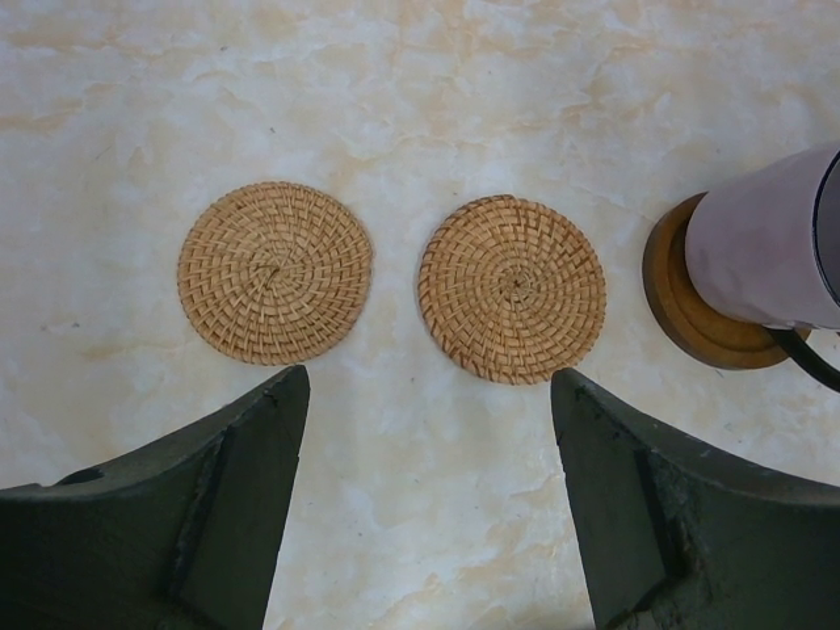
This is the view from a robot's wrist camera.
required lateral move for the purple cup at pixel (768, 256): right
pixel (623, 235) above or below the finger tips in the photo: above
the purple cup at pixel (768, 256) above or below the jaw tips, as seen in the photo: above
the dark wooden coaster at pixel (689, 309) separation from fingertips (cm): 20.9
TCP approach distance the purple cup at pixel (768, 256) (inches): 3.6
